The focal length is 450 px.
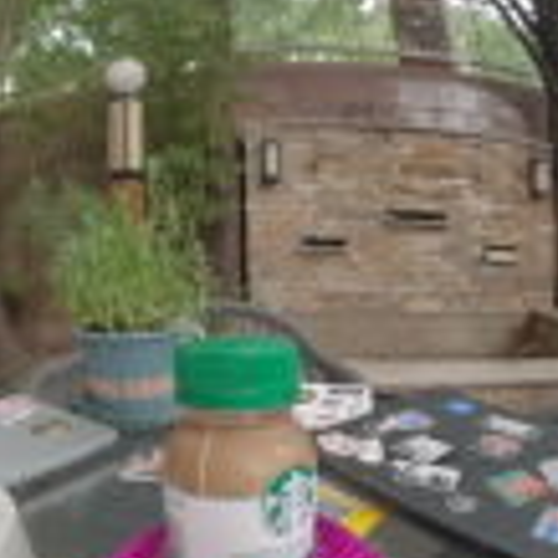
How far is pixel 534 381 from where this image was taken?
157.5 centimetres

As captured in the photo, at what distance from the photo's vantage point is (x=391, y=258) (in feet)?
10.995

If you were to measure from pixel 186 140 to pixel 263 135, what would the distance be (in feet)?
2.468

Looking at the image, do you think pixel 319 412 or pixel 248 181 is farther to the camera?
pixel 248 181

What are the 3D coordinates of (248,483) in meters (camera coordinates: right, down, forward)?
(-0.008, 0.055, 0.112)

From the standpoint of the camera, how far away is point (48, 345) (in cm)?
337.0

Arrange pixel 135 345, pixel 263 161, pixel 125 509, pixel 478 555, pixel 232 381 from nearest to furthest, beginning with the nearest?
pixel 232 381, pixel 478 555, pixel 125 509, pixel 135 345, pixel 263 161

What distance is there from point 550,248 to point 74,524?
158.62 inches

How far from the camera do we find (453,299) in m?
3.387

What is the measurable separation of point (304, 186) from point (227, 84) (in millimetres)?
975

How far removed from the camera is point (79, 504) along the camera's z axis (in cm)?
31.7

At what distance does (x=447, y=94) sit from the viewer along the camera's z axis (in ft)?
11.286

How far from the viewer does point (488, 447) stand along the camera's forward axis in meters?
0.369

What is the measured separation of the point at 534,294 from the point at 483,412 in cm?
355.5

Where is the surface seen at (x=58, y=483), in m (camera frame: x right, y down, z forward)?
(-0.201, 0.184, 0.345)

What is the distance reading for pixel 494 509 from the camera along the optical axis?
0.267 metres

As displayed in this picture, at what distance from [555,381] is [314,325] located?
6.525 ft

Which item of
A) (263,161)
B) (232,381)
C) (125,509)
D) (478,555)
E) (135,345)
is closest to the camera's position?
(232,381)

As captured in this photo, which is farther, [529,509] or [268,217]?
[268,217]

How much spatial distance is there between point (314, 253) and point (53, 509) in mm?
3093

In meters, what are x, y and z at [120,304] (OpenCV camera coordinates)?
(-0.173, 0.025, 0.469)

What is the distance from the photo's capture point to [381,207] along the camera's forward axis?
3321 mm
